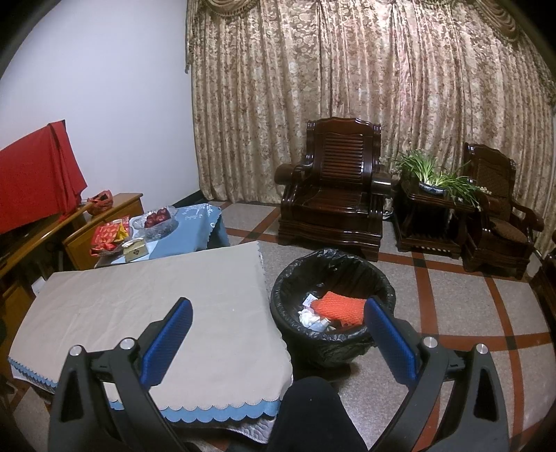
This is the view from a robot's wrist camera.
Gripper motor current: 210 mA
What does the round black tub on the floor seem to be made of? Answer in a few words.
Black plastic
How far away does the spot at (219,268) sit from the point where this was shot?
I'd estimate 72.6 cm.
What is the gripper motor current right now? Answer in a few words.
210 mA
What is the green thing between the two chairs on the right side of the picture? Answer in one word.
Plant
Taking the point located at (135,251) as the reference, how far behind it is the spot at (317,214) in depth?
72.1 cm, approximately.
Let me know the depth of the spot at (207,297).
Approximately 60.3 cm.
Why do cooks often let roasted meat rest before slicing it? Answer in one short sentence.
Resting helps the meat keep more of its juices when it is cut.
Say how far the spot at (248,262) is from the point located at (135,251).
My estimate is 52.5 cm.
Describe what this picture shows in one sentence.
A room with dark wooden chairs, long patterned curtains, a table with a pale cover and a black tub holding some cloth, seen past the dark jaws of a gripper.
